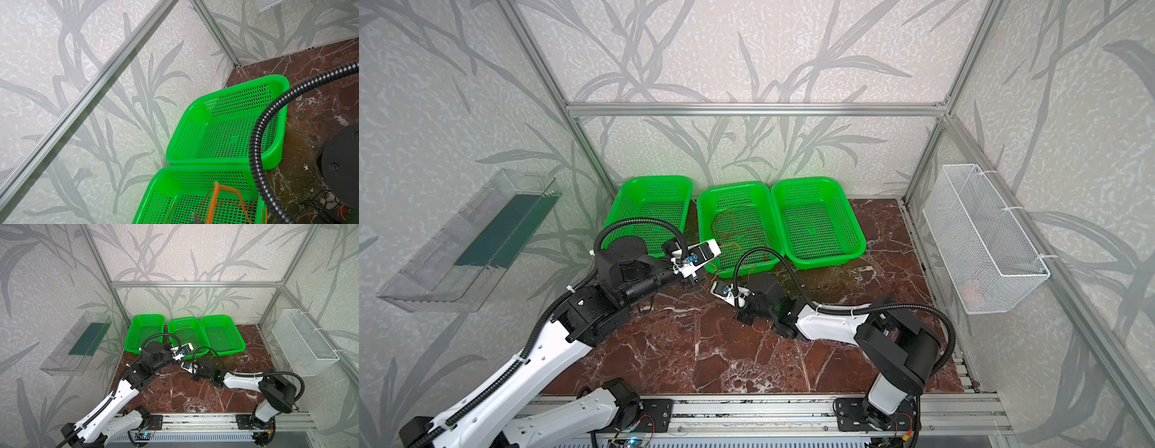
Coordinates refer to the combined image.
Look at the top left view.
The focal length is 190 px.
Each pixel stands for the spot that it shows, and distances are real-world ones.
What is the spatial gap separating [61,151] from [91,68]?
8.65 inches

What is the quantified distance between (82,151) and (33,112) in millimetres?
143

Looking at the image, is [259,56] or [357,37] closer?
[357,37]

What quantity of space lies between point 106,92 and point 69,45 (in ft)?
0.466

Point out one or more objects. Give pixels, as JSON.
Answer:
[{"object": "orange cable", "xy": [212, 201]}]

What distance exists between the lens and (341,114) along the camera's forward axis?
1.377 feet

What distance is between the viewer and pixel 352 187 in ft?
0.397

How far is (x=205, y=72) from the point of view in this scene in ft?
2.746

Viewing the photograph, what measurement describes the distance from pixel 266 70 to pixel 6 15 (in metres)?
0.744

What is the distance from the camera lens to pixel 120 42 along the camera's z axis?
62.9 centimetres

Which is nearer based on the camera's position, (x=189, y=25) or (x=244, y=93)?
(x=244, y=93)

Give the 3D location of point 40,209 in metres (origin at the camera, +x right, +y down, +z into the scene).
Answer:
(-0.334, 0.223, 0.494)

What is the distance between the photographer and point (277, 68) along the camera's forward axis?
2.207 ft

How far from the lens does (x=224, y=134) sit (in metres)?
0.639

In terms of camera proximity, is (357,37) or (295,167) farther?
(357,37)

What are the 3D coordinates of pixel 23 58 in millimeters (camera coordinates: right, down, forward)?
(-358, -115, 496)

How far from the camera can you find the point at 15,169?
444 mm

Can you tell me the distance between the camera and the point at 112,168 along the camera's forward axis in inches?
23.49
